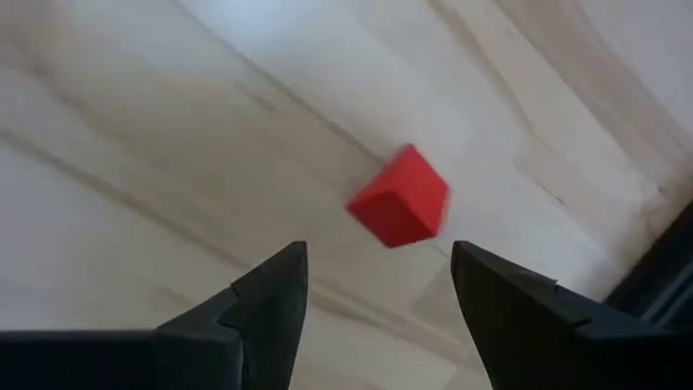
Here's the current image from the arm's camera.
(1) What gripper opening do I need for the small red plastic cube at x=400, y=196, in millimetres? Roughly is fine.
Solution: 39 mm
